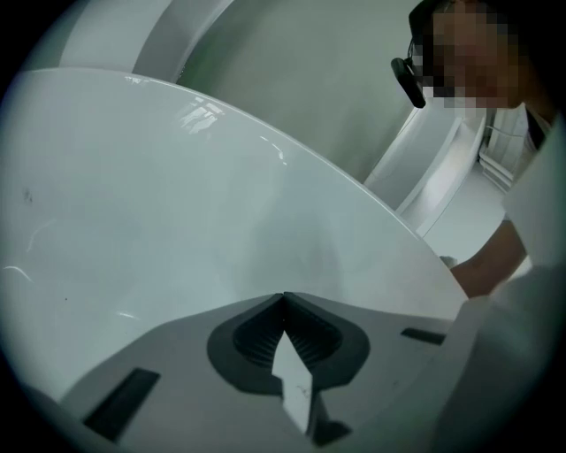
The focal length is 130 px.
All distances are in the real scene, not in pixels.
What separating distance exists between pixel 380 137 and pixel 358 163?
0.154 meters

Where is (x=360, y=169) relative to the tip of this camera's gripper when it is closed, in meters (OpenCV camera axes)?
(0.326, -0.303, 0.397)

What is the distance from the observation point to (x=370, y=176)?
54.4 cm

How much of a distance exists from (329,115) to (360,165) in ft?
0.858

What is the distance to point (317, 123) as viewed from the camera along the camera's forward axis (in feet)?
1.100

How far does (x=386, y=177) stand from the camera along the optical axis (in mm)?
490

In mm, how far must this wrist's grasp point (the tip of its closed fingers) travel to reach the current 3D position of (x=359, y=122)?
551

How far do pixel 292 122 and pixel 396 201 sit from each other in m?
0.509

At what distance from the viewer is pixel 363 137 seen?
0.404 meters

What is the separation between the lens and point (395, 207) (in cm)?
46.1

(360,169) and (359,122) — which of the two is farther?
(360,169)

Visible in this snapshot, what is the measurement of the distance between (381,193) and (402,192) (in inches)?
3.64

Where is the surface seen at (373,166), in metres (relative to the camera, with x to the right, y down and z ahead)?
(0.419, -0.279, 0.521)

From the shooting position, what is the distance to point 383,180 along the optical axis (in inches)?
19.77

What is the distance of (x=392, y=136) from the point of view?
1.406ft

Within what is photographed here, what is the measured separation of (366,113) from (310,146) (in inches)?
10.02

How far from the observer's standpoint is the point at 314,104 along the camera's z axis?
29.4 centimetres

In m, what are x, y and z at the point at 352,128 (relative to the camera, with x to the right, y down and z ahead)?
(0.239, -0.340, 0.371)

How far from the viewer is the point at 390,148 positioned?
0.465 metres

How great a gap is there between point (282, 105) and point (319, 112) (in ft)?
0.377

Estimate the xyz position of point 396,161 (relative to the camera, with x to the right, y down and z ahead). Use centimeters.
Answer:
(50.6, -29.2, 45.5)
